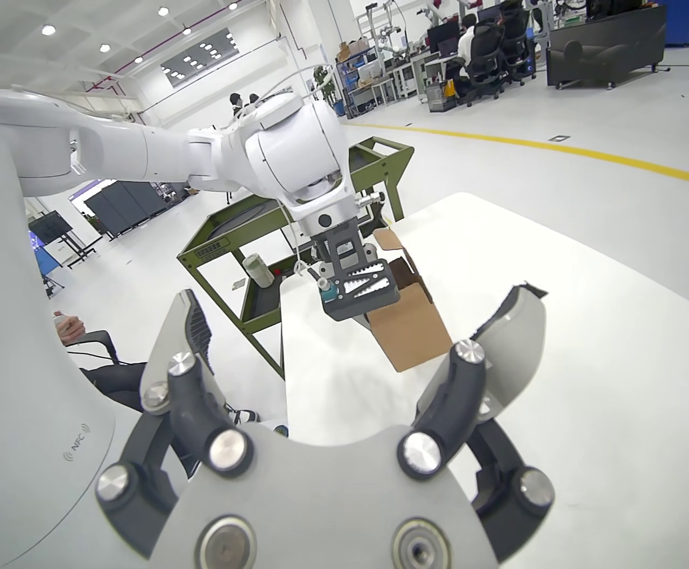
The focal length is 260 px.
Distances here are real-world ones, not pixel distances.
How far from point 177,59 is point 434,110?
17.378ft

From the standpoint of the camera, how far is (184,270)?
2.75 metres

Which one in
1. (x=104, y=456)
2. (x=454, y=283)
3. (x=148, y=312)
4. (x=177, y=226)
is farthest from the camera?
(x=177, y=226)

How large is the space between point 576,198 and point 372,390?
188.8cm

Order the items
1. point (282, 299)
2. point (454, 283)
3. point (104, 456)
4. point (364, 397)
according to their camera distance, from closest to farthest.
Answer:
point (104, 456), point (364, 397), point (454, 283), point (282, 299)

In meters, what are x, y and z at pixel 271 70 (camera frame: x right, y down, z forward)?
(-1.244, -4.588, 5.389)

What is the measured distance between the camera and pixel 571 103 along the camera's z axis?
2.40 m

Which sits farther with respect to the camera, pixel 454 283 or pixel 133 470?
pixel 454 283

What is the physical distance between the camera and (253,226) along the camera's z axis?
710 millimetres

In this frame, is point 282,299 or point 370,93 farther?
point 370,93

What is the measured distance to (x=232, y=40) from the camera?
5.11 meters

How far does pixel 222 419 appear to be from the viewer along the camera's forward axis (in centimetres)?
6.9

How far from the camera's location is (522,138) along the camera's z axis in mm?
2247

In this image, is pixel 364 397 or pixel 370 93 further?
pixel 370 93

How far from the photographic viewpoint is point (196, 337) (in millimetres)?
103

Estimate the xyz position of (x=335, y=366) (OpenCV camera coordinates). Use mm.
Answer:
(10, 158, 480)

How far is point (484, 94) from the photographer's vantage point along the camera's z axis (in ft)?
11.84

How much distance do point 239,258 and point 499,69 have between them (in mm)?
4730

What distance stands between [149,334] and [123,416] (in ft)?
6.82

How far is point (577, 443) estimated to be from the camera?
0.838ft

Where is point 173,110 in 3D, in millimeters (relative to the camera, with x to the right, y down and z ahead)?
(-3323, -3676, 5369)

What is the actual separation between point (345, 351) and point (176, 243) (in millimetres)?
3734

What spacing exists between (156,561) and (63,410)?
0.32 metres
